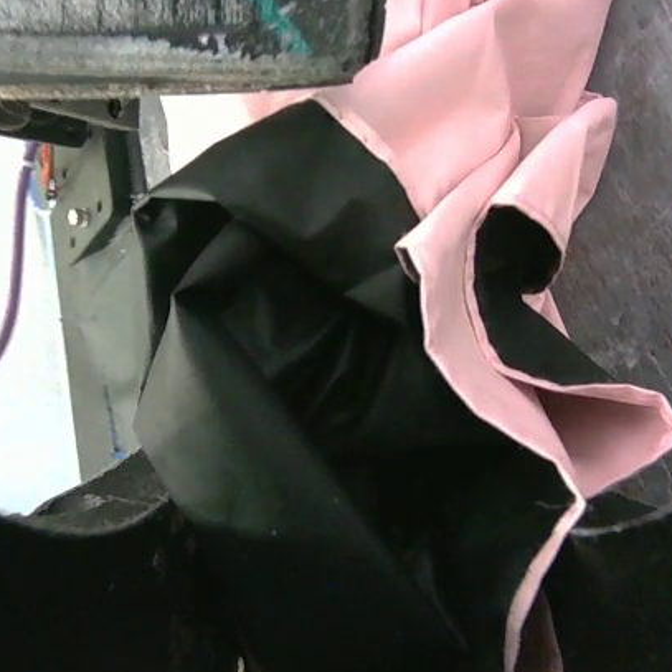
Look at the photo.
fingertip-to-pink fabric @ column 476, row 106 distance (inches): 2.7
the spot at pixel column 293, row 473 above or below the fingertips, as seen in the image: below
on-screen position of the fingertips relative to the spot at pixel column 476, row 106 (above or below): below
